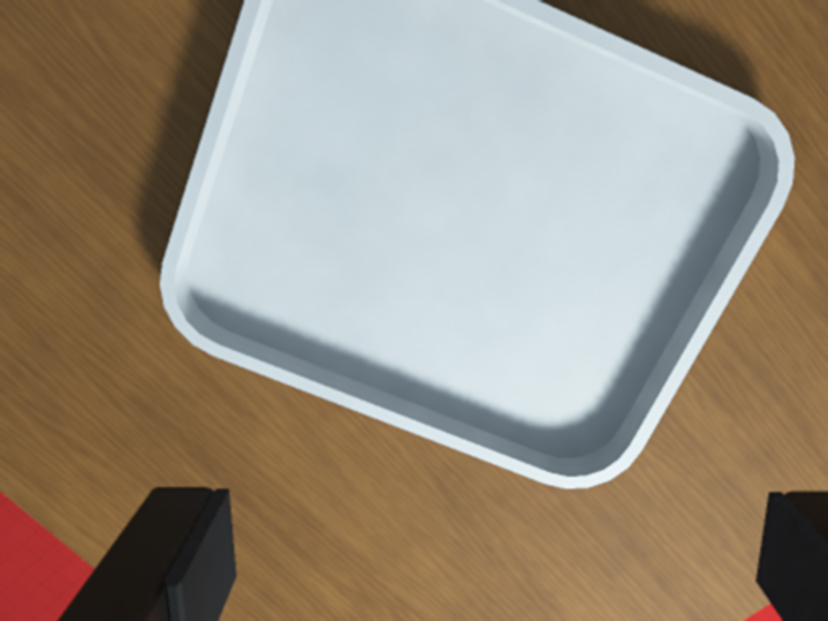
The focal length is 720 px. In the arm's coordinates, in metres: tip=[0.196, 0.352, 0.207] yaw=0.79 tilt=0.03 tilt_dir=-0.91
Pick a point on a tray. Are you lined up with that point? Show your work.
Tray: at (471, 222)
Where the gripper would land: (452, 219)
Offset right in the image ≈ 0.009 m
Offset up in the image ≈ -0.001 m
Image right, in the arm's axes = (cos(yaw), sin(yaw)) = (cos(0.79), sin(0.79)) = (0.704, 0.710)
Image up, in the arm's axes = (-sin(yaw), cos(yaw)) = (-0.710, 0.704)
Move = offset right × image right + offset up × image up = 0.009 × (0.704, 0.710) + (-0.001) × (-0.710, 0.704) = (0.007, 0.006) m
Goal = tip + move = (0.196, 0.352) + (0.007, 0.006) = (0.203, 0.358) m
Distance to move = √(0.007² + 0.006²) = 0.009 m
Lined up (within 0.02 m)? 0.009 < 0.02, so yes
